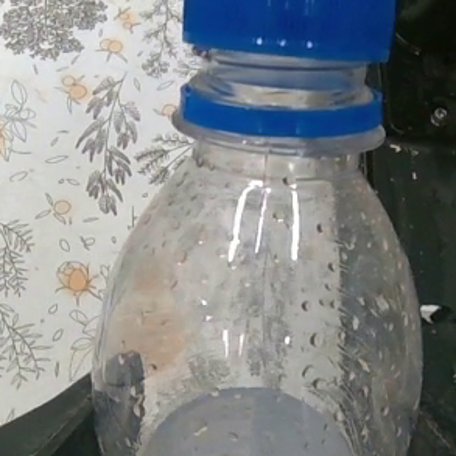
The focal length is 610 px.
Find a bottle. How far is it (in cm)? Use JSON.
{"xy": [259, 371], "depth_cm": 8.6}
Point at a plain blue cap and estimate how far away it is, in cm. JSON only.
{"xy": [287, 0], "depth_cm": 7.4}
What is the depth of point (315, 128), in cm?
8.1
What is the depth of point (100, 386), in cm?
10.1
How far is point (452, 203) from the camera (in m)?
0.402
